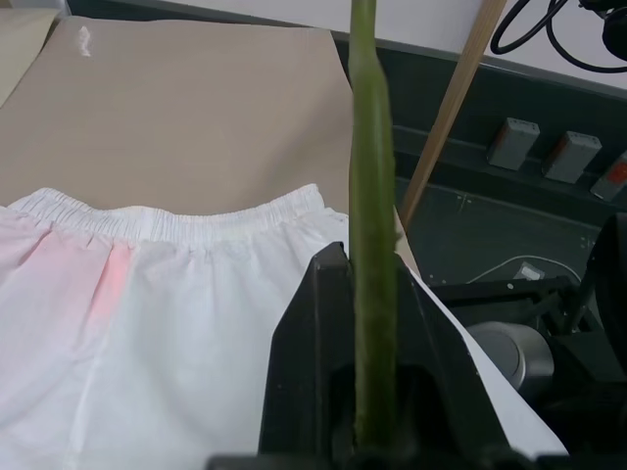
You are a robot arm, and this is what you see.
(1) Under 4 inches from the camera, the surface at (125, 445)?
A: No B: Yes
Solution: A: No
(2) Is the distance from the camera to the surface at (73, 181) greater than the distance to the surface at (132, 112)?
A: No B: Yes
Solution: A: No
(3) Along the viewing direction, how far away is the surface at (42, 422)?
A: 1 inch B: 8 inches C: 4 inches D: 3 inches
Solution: B: 8 inches
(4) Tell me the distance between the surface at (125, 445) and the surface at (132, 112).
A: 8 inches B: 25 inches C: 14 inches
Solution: C: 14 inches
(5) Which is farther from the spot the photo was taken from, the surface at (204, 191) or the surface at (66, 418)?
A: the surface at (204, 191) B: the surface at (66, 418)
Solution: A: the surface at (204, 191)
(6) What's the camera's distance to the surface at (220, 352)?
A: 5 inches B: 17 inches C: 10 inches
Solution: C: 10 inches
